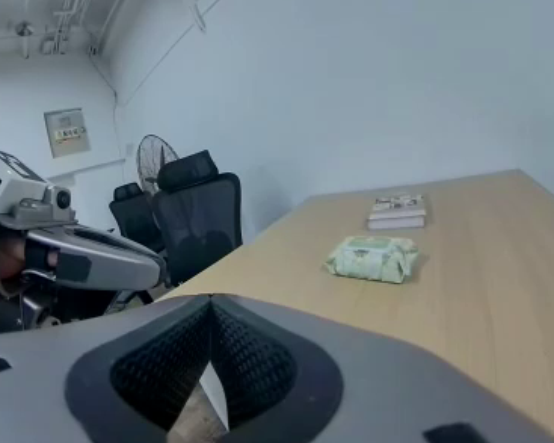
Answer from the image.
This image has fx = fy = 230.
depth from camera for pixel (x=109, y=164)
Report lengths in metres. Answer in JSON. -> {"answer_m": 2.26}
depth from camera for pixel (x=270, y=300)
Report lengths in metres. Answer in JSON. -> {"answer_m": 0.51}
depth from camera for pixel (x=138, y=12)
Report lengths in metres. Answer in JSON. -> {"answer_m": 1.43}
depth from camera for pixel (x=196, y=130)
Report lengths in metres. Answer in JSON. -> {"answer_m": 1.64}
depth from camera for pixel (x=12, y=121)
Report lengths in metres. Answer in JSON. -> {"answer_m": 1.23}
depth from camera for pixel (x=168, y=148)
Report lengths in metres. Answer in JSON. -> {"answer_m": 1.33}
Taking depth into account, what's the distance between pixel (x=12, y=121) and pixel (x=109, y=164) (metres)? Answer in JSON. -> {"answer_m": 1.30}
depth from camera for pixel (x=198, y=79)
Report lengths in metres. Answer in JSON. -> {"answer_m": 1.43}
